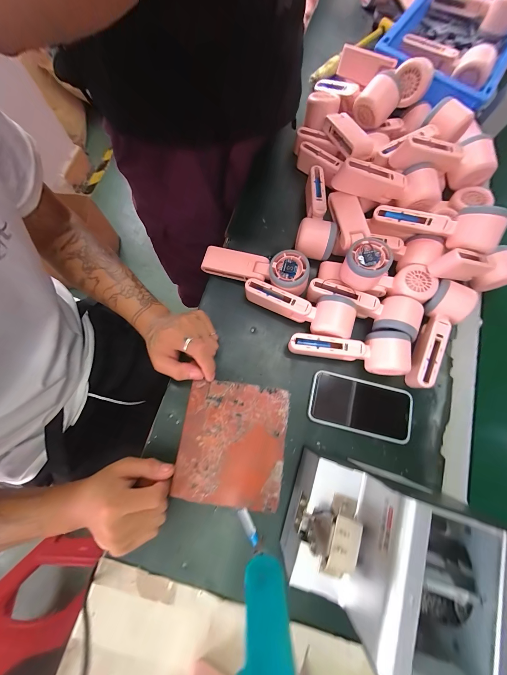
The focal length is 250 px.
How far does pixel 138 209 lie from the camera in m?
0.480

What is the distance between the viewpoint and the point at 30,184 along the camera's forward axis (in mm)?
295

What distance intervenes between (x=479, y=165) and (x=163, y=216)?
1.649ft

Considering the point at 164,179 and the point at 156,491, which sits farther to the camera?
the point at 164,179

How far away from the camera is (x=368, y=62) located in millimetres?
413

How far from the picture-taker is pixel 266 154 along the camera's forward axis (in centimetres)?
45.1

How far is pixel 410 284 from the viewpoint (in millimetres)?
365

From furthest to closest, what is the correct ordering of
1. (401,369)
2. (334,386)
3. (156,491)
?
(334,386) → (401,369) → (156,491)

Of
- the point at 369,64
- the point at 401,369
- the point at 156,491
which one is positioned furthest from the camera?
the point at 369,64

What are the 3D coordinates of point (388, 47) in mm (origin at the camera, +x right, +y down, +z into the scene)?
(227, -487, 419)

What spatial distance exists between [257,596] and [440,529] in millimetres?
206

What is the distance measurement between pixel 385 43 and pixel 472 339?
0.516m

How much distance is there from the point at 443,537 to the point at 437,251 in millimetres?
362

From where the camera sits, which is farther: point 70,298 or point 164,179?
point 70,298

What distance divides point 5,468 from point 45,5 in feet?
1.895

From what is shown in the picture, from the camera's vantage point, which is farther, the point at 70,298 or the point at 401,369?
the point at 70,298

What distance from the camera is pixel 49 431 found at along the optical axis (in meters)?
0.407

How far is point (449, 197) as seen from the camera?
1.410 feet

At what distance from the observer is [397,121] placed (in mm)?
436

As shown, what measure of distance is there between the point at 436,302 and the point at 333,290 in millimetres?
150

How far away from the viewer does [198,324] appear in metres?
0.342

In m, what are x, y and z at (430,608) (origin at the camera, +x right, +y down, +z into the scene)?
(0.172, 0.265, 0.243)

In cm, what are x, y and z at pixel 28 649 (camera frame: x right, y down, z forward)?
(-48.3, 67.0, 53.6)
